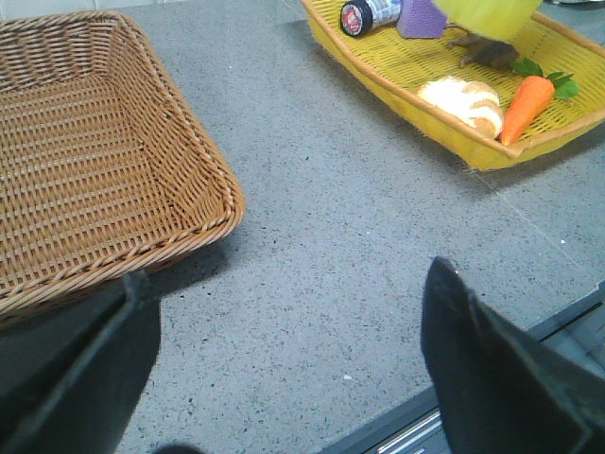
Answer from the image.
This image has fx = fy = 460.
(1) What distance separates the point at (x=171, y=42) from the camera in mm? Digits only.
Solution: 611
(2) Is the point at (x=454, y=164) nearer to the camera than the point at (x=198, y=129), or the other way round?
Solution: point at (x=198, y=129)
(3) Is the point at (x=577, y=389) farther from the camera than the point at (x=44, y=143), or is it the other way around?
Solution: point at (x=44, y=143)
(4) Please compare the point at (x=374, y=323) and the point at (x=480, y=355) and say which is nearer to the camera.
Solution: point at (x=480, y=355)
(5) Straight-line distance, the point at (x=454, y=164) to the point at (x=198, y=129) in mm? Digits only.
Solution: 268
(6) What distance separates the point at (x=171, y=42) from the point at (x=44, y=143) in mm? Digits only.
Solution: 250
